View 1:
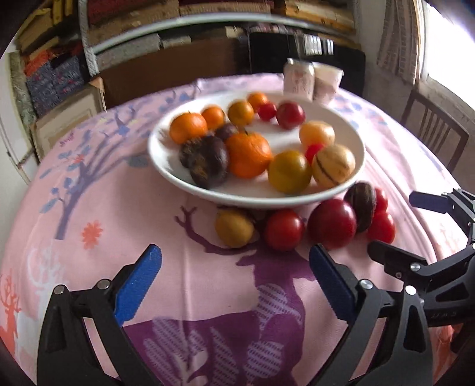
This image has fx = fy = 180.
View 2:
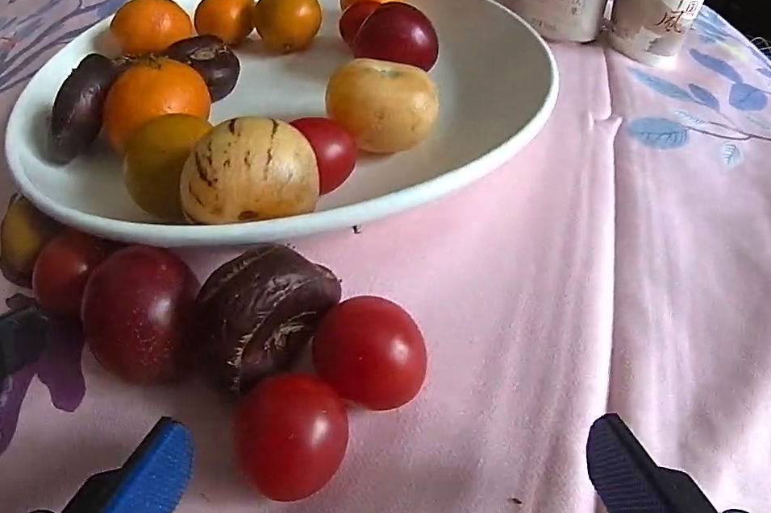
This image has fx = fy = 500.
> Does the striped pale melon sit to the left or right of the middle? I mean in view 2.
left
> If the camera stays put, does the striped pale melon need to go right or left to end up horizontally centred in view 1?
left
